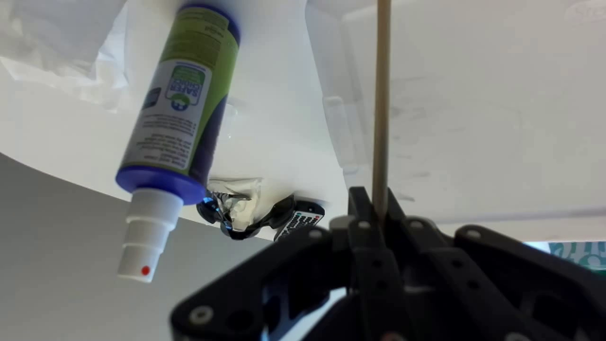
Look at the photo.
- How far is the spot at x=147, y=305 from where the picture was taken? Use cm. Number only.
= 159.3
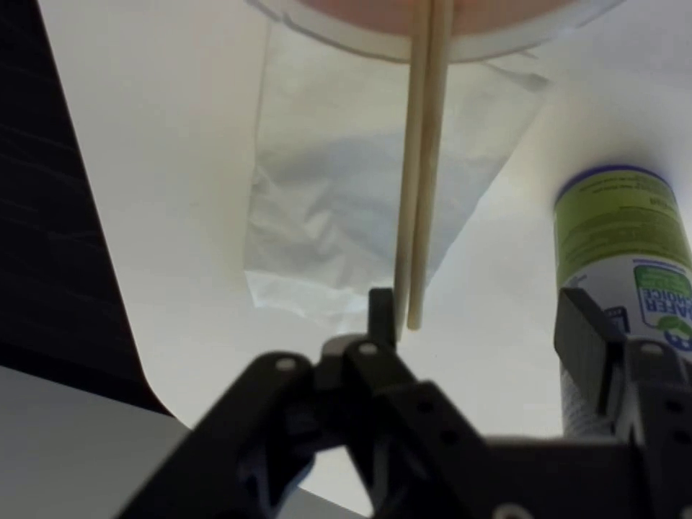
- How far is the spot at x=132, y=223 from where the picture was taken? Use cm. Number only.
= 31.9
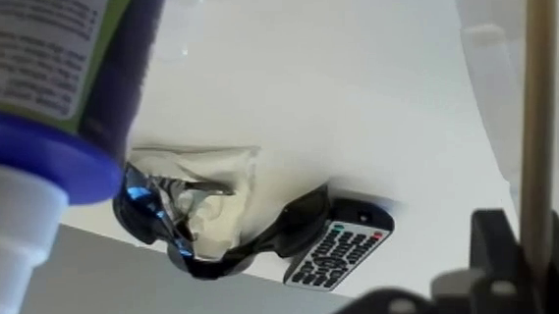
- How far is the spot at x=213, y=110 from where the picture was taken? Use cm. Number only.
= 44.9
